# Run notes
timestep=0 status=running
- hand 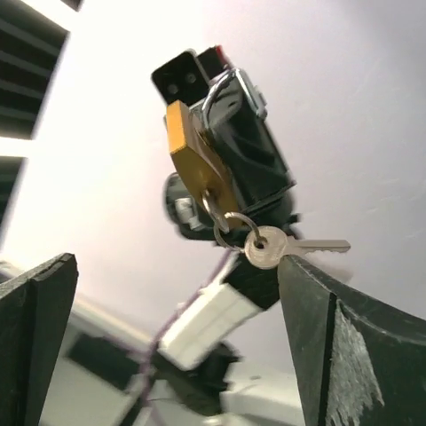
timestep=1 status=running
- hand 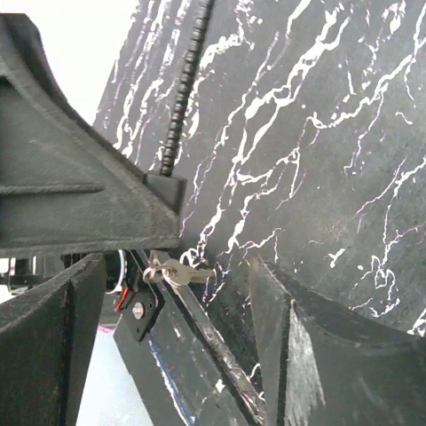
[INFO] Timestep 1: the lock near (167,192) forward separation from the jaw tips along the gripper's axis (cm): 2.4
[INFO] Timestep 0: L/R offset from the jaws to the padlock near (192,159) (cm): right by 0.7
